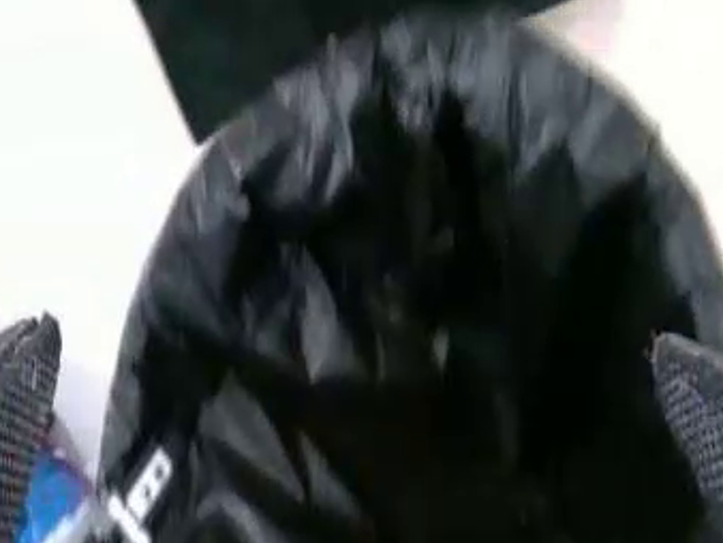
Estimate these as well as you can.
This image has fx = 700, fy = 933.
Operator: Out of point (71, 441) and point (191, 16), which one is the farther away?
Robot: point (71, 441)
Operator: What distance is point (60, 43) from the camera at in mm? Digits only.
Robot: 564
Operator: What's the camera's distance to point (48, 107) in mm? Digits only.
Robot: 599
